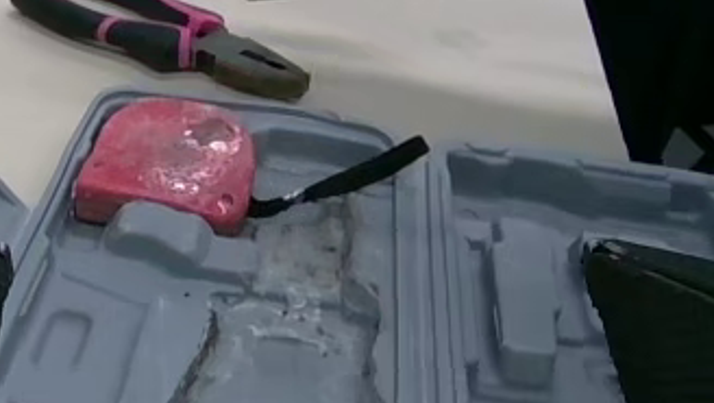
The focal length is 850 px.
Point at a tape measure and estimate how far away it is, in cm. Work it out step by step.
Pixel: (164, 155)
Opposite edges: (91, 156), (256, 169)
Span in pixels = √((256 - 91)² + (169 - 156)²) = 166 px
Real span ≈ 5.8 cm
Depth = focal length × real span / span in pixels = 850 × 5.8 / 166 = 29.7 cm
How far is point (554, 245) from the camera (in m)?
0.290
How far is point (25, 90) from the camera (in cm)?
36.9
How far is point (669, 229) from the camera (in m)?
0.311
